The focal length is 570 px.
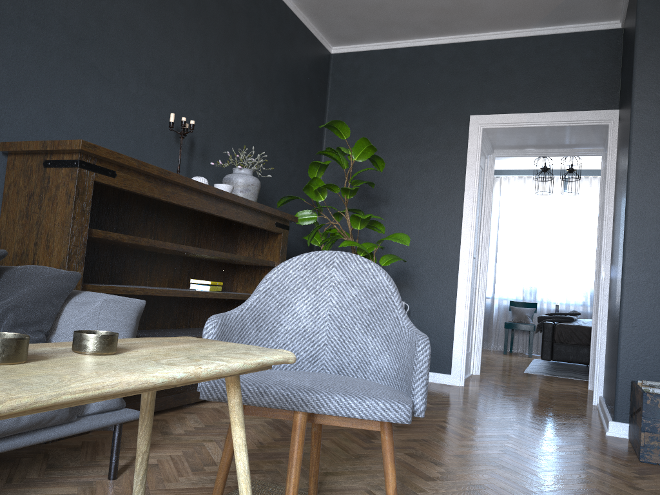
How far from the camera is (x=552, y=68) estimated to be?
468 cm

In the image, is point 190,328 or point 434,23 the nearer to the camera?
point 190,328

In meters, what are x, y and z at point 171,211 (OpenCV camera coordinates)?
(-0.93, -0.27, 3.37)

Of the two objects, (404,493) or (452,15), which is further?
(452,15)

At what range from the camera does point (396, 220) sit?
507 cm

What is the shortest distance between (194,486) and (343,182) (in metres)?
3.77

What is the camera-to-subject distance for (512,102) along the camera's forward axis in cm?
478

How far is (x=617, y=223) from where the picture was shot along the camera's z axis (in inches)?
155

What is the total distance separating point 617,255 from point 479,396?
1.40 m

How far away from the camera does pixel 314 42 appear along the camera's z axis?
5123 mm

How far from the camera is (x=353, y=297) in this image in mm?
1869

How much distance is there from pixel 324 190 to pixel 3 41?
7.14 ft

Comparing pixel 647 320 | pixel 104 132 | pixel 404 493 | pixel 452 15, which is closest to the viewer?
pixel 404 493

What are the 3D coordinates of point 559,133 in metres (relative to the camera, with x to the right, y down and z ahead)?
(2.00, -1.07, 5.00)

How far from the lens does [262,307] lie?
1.81 m

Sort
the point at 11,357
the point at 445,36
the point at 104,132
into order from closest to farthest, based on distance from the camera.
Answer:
the point at 11,357
the point at 104,132
the point at 445,36

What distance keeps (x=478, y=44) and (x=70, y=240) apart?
156 inches

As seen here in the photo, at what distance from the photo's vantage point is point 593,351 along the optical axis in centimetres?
521

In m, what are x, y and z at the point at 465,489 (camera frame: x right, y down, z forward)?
(0.49, 0.85, 2.08)

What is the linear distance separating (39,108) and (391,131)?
3236 millimetres

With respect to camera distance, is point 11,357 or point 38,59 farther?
point 38,59

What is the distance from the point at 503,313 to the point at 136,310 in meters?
7.90

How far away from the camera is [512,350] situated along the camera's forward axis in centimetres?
880
